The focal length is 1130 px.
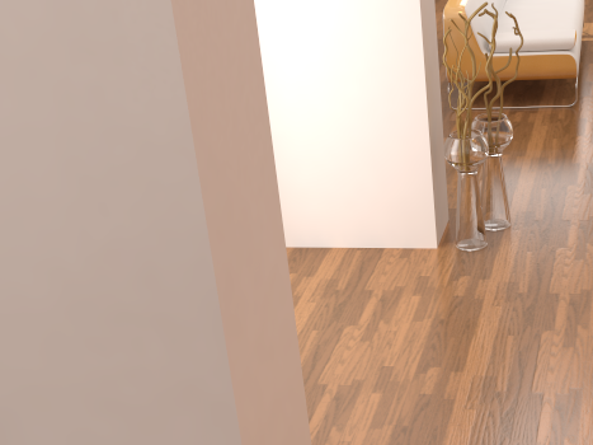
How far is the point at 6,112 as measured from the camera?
2522 mm

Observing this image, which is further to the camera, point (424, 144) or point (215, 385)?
point (424, 144)

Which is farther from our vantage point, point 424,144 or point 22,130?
point 424,144

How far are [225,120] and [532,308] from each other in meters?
2.34

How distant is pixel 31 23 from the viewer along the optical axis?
242cm

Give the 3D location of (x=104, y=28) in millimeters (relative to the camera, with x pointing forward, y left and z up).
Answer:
(2377, 396, 401)

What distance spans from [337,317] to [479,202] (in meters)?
0.92

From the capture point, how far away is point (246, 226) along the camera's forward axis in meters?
2.74

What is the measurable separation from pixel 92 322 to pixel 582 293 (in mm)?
2572

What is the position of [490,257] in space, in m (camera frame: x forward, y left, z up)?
(5.07, -0.88, -0.16)

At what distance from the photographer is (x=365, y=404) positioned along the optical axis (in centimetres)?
403

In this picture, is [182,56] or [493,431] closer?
[182,56]

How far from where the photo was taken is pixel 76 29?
7.86 feet

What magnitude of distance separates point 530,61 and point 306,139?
7.65ft

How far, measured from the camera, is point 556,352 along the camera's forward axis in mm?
4206

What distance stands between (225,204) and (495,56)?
4.72 m

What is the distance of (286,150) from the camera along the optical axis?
5.25m

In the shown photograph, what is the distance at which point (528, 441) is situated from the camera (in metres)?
3.69

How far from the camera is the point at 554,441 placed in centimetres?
367

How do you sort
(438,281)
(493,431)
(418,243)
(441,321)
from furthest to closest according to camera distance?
(418,243), (438,281), (441,321), (493,431)

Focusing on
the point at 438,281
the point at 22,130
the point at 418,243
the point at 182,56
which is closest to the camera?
the point at 182,56

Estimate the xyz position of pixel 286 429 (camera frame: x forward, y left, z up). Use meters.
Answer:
(3.04, 0.03, -0.56)

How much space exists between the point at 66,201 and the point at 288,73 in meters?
2.65
